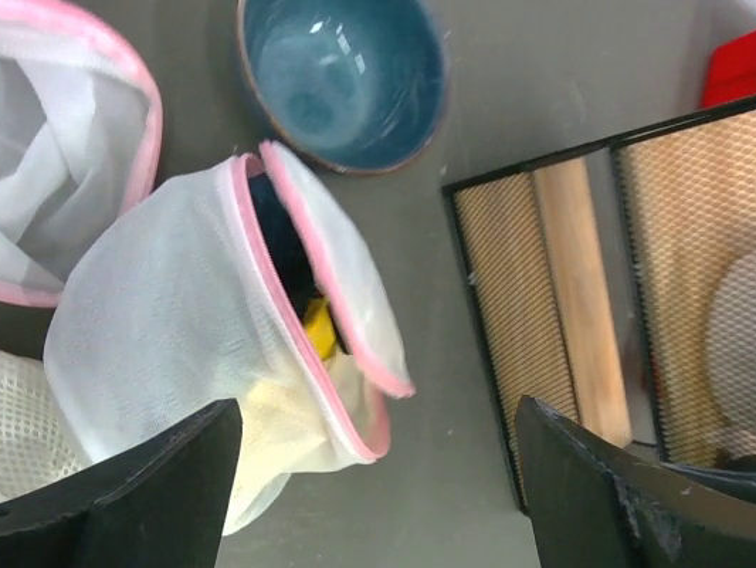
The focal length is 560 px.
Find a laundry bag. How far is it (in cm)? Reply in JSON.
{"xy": [176, 320], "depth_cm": 23.5}
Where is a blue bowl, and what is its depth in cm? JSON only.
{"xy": [343, 74], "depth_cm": 38.4}
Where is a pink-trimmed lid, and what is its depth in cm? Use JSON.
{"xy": [346, 276], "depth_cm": 24.3}
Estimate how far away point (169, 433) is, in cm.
11.7
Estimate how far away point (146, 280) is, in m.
0.24
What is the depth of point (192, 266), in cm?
23.0
